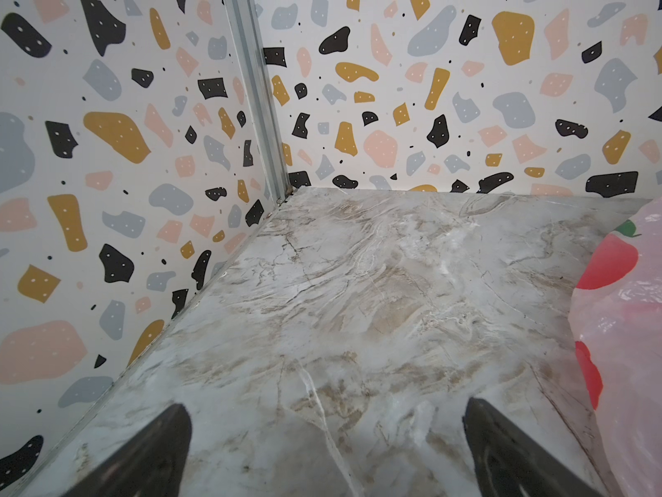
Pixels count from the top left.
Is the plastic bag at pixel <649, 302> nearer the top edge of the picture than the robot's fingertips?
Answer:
Yes
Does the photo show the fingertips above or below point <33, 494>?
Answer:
Above
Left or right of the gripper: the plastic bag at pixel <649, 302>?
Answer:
Right
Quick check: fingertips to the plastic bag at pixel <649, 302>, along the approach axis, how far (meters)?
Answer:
0.076 m
